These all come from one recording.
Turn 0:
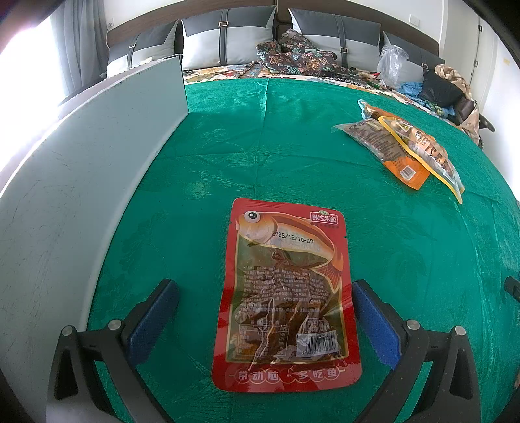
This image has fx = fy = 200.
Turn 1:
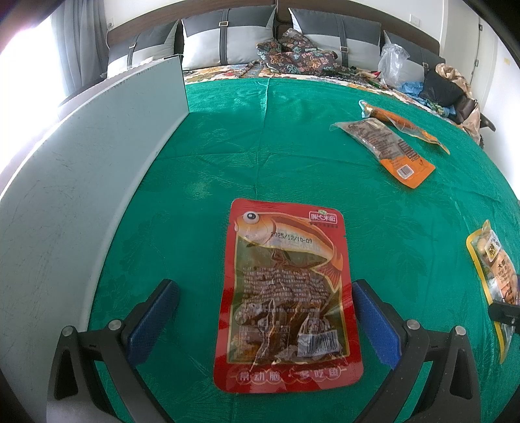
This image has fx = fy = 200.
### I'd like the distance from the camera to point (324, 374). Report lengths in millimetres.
70 millimeters, roughly.

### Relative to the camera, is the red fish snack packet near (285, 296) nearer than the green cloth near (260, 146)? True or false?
True.

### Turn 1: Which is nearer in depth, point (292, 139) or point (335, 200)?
Point (335, 200) is nearer the lens.

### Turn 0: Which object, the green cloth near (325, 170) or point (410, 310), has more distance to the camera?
The green cloth near (325, 170), it's more distant.

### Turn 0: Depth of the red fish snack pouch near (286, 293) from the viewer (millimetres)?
Roughly 94 millimeters.

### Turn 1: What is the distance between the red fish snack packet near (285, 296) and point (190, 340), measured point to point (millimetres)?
My estimate is 60 millimeters.

